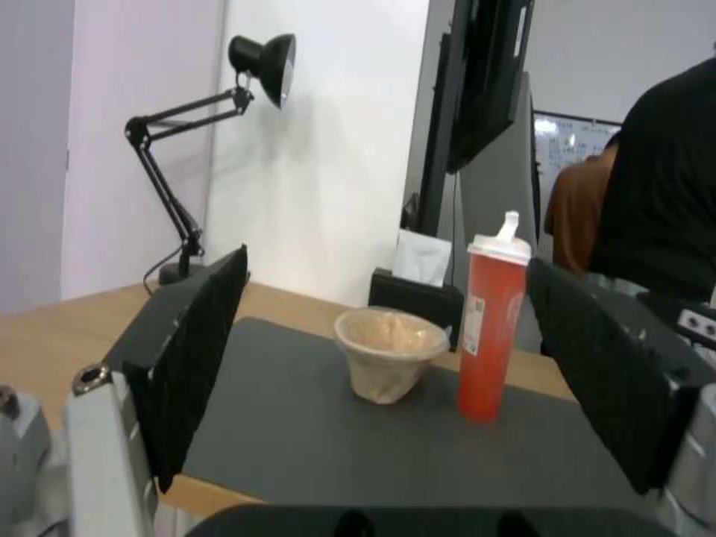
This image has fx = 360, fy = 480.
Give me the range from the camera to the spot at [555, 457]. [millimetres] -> 433
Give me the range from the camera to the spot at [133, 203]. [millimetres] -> 989
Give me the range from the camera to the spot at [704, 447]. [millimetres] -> 71
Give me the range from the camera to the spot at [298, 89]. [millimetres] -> 946
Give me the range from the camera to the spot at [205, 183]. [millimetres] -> 966
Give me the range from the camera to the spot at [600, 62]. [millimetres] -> 2594
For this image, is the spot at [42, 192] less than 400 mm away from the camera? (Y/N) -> N
